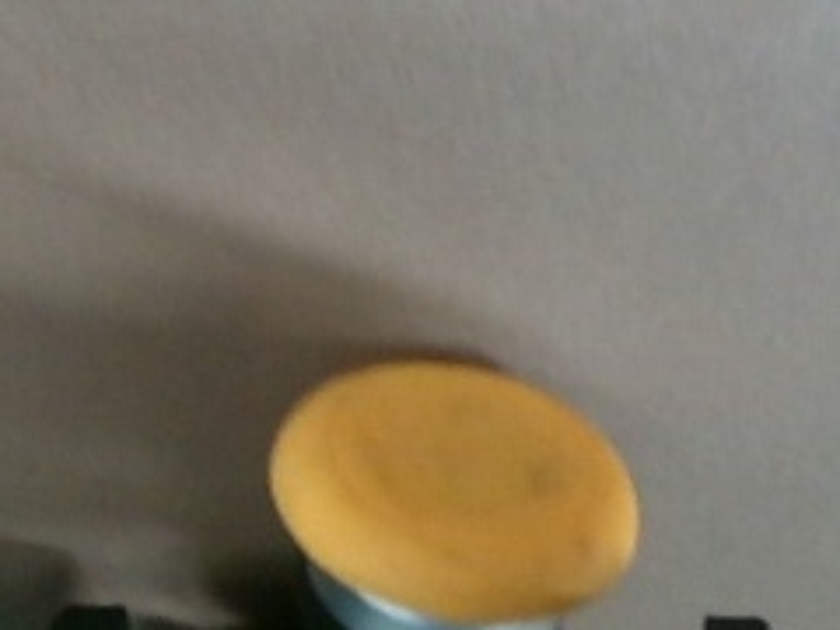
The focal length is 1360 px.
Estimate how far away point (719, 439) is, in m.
0.177
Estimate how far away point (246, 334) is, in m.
0.149
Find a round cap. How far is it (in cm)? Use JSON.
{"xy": [446, 491], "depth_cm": 13.4}
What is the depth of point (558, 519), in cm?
13.4
